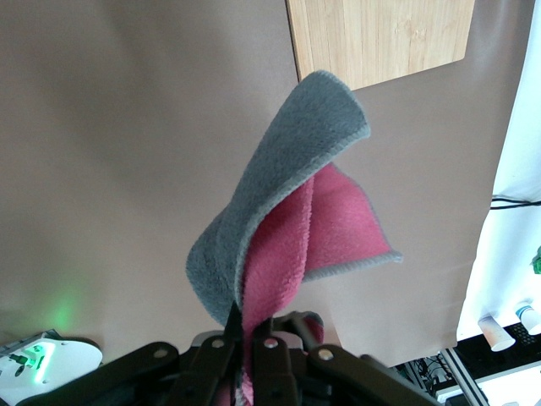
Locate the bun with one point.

I can't tell, because I don't see any bun.

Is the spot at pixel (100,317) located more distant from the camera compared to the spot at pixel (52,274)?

yes

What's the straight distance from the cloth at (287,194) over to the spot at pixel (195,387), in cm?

7.8 cm

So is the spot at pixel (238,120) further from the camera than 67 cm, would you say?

no

